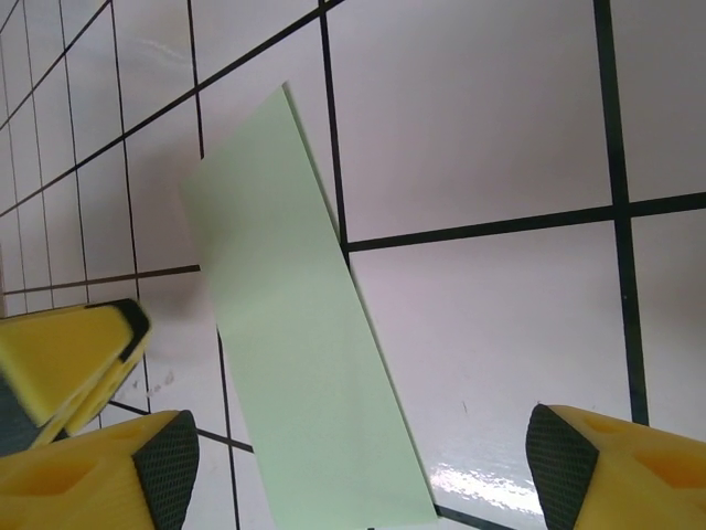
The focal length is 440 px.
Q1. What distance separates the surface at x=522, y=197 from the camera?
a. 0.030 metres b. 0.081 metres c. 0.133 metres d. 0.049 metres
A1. c. 0.133 metres

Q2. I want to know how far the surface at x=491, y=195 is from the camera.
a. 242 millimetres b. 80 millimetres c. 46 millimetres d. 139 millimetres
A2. d. 139 millimetres

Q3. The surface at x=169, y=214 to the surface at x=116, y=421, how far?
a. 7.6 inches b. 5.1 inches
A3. a. 7.6 inches

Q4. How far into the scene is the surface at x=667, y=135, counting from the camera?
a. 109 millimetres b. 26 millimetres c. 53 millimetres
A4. a. 109 millimetres

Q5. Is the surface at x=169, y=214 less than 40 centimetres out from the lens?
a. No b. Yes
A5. b. Yes

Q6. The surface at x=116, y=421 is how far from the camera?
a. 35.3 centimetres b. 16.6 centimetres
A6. a. 35.3 centimetres

